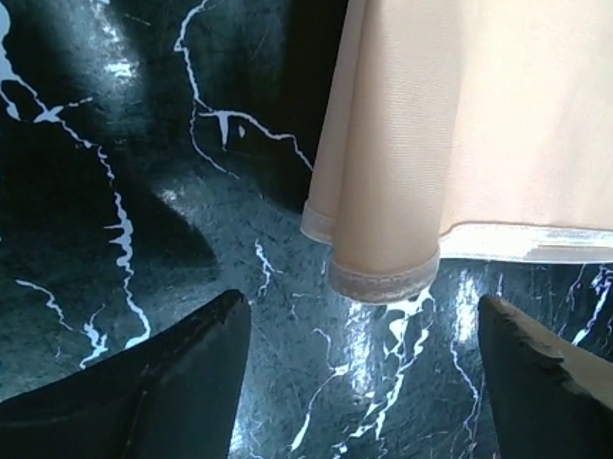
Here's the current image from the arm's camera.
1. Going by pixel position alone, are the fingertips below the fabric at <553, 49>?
yes
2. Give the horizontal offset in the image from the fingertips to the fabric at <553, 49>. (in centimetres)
right: 6.2
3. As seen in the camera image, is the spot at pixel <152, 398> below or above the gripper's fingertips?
below
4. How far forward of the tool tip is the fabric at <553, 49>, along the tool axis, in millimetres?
88
